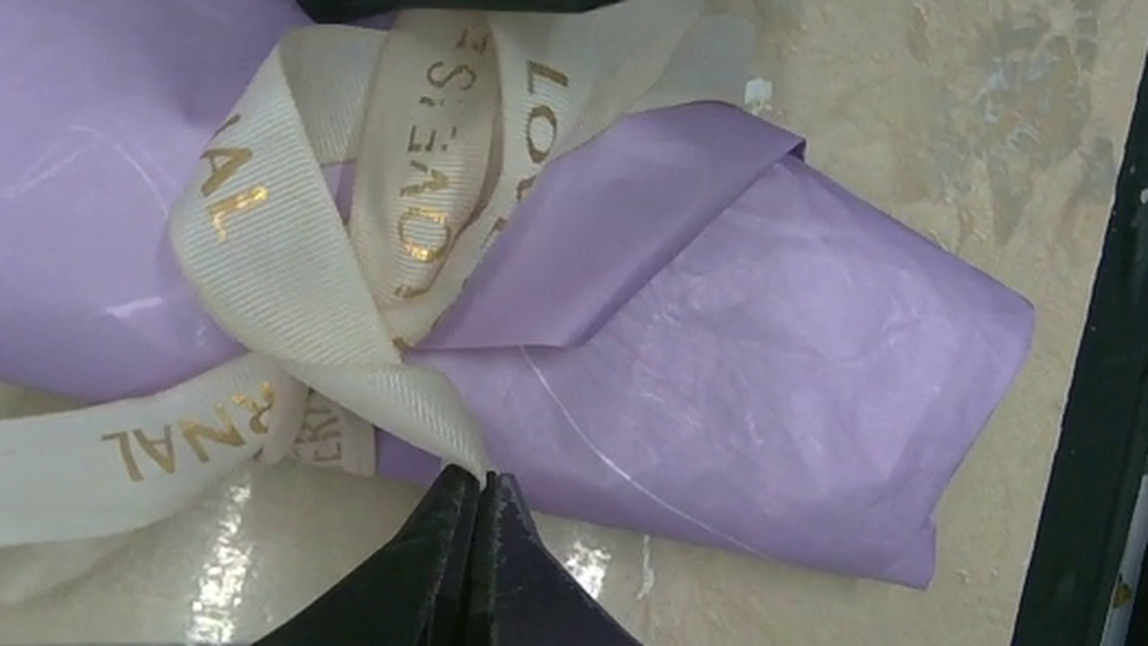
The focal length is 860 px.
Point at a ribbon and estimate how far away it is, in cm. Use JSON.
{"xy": [450, 108], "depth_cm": 15.3}
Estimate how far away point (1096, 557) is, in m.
0.23
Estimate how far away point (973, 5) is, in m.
0.23
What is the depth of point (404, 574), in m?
0.10
